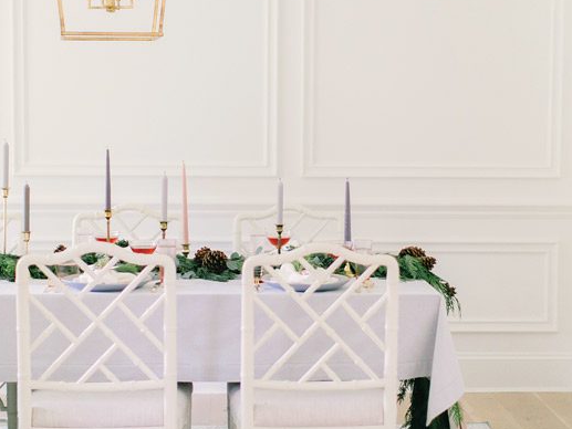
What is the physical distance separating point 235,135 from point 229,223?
42 cm

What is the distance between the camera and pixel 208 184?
4844mm

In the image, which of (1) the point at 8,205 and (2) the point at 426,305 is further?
(1) the point at 8,205

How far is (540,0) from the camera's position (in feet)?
16.1

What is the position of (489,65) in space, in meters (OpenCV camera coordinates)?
(0.96, -0.70, 4.91)

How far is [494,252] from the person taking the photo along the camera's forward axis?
4942mm

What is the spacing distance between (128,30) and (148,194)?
2.52ft

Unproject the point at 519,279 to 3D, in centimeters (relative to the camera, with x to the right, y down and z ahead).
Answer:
(111, 31, 497)

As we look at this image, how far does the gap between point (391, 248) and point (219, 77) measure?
114 centimetres

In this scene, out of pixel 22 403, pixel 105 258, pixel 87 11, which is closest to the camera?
pixel 22 403

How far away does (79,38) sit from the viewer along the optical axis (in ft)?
11.4

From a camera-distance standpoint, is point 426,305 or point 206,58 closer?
point 426,305

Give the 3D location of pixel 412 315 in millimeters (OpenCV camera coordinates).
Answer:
(383, 307, 3153)

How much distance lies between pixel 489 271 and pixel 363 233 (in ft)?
2.07

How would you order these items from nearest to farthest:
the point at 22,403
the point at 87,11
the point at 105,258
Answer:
the point at 22,403, the point at 105,258, the point at 87,11

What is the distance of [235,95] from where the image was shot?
4834 mm

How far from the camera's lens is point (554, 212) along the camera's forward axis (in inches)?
194

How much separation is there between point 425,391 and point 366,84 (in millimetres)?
1989

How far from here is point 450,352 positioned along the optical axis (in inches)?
122

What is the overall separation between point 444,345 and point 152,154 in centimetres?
215

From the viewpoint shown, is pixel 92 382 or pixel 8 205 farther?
pixel 8 205

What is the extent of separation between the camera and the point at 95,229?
4.37m

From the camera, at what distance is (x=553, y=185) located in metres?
4.94
